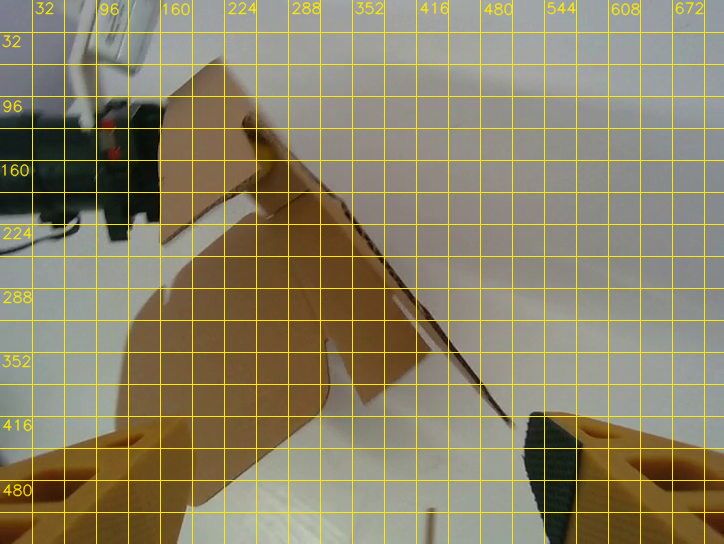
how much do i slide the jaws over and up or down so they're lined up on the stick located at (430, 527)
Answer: 1.5 inches right, then 7.2 inches down
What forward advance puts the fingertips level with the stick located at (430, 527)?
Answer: approx. 4.0 inches
